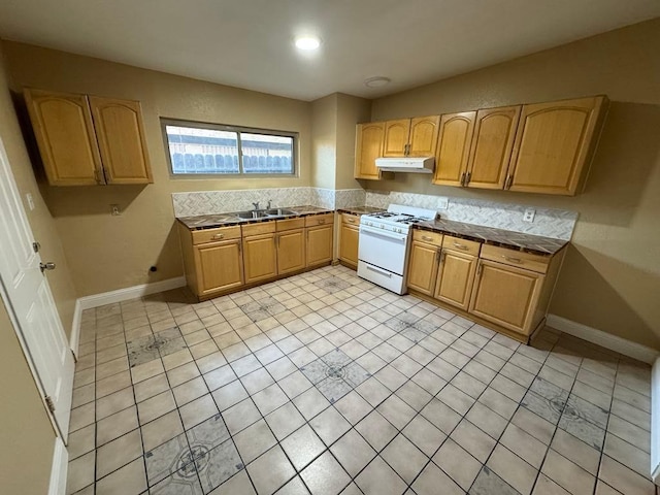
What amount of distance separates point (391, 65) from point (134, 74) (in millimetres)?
2585

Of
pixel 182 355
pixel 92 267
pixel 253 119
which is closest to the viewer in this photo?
pixel 182 355

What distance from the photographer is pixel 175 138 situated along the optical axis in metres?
3.11

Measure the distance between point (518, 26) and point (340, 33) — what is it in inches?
50.8

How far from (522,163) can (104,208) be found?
411 centimetres

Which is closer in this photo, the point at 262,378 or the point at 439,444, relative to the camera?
the point at 439,444

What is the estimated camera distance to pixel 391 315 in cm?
284

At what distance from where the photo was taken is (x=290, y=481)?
4.38 feet

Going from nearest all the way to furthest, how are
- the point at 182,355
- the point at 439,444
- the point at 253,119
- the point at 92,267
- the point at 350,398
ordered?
the point at 439,444, the point at 350,398, the point at 182,355, the point at 92,267, the point at 253,119

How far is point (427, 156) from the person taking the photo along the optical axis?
3076 millimetres

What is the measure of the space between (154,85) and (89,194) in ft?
4.30

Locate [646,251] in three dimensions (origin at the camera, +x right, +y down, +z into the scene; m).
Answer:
(2.54, 0.03, 2.14)

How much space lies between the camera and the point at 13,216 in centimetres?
152

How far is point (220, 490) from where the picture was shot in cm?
129

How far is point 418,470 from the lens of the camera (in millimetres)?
1392

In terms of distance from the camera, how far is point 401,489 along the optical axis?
4.30 ft

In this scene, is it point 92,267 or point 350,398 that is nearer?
point 350,398

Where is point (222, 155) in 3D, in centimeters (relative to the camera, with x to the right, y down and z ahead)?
(-142, -121, 349)

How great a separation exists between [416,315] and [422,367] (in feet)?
2.64

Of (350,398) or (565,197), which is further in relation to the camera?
(565,197)

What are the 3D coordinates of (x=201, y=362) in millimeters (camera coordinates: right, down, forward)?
(-1020, 914, 2109)

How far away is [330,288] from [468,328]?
1607mm

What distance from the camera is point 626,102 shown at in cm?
205
